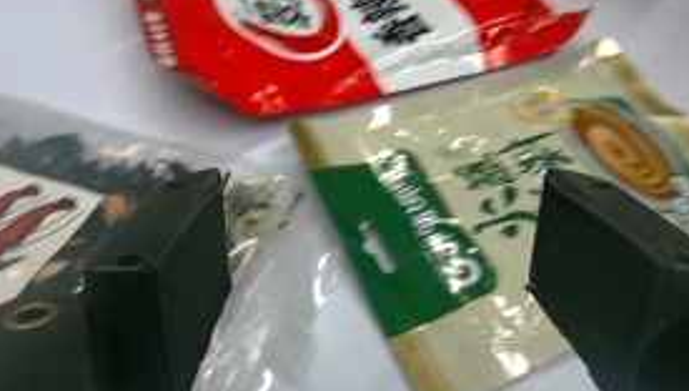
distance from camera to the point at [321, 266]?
20.1 cm
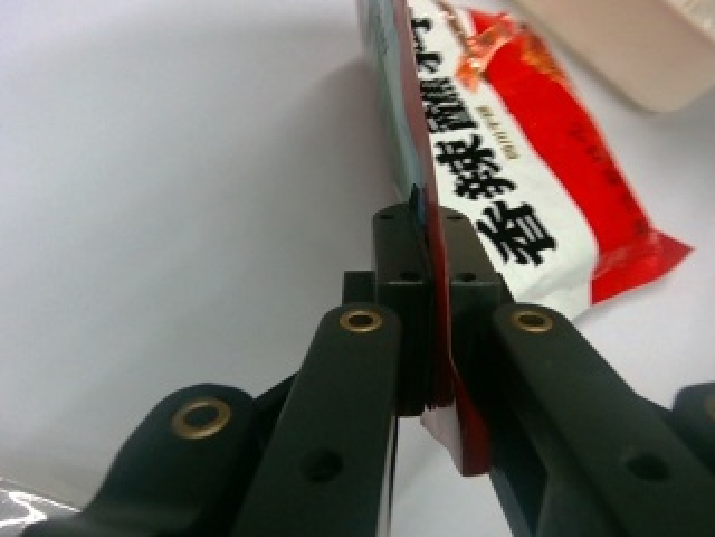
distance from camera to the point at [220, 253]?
15.8 cm
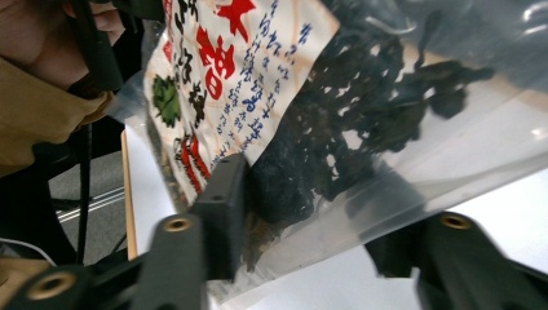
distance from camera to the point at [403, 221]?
7.0 cm
